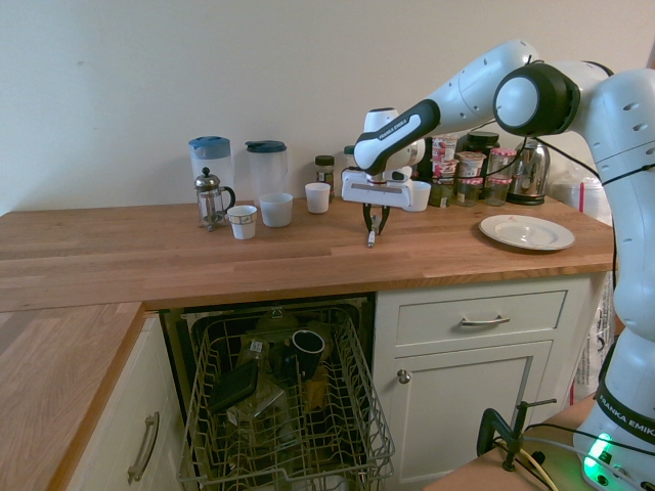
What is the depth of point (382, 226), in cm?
116.0
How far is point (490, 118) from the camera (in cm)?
75.6
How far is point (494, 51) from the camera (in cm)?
68.2
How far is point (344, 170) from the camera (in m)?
1.130
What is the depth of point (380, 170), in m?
0.923
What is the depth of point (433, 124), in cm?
77.8
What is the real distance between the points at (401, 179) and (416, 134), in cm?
24.9
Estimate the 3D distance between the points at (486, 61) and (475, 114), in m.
0.089
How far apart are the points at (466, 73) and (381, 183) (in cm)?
39.5
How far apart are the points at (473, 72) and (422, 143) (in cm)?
25.6
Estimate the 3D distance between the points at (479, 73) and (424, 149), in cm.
27.7
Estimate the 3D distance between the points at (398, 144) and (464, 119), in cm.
13.9
